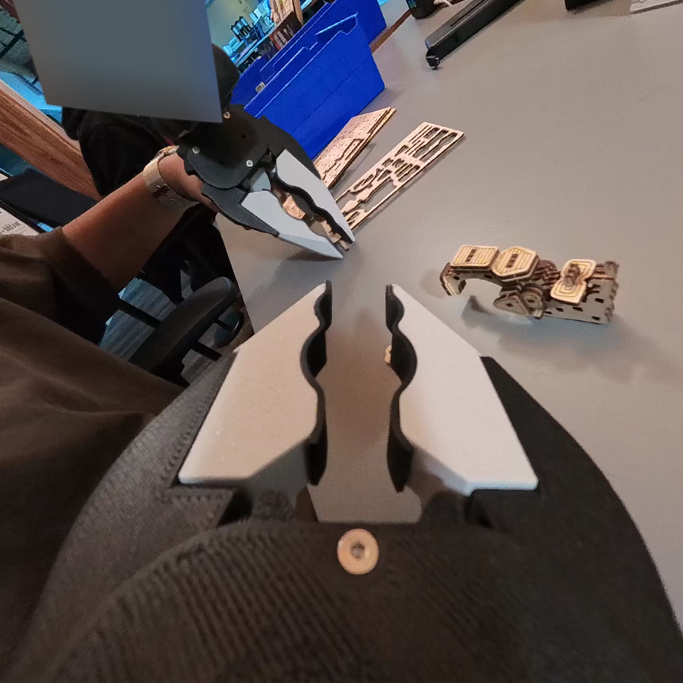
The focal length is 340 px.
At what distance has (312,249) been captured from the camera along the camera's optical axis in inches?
12.48

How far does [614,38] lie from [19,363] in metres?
0.528

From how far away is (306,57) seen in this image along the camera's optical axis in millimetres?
614

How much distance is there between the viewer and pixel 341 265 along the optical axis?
0.326m

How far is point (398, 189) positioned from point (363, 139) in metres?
0.160

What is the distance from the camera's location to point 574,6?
301 mm

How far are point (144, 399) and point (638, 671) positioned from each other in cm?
33.4

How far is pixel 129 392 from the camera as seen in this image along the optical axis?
1.007ft

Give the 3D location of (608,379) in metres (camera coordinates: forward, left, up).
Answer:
(0.144, -0.117, -0.016)

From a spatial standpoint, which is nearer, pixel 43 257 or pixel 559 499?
pixel 559 499

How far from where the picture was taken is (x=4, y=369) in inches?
9.78

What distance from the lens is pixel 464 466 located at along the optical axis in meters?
0.066

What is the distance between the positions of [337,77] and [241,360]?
0.566 m

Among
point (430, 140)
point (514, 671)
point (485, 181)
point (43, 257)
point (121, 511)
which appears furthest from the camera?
point (43, 257)

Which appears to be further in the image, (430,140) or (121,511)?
(430,140)

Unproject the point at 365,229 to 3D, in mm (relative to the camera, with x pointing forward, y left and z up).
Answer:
(333, -26, 113)

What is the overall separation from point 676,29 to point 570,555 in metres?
0.363

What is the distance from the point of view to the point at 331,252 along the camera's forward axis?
32.3 centimetres

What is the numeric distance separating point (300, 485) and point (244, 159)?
0.944ft

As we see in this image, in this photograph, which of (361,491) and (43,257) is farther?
(43,257)

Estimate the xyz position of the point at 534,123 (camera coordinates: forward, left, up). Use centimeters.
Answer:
(25.4, -15.8, 17.8)

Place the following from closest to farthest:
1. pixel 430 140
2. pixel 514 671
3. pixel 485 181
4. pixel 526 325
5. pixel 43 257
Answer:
1. pixel 514 671
2. pixel 526 325
3. pixel 485 181
4. pixel 430 140
5. pixel 43 257

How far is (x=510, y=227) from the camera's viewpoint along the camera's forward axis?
0.717 ft
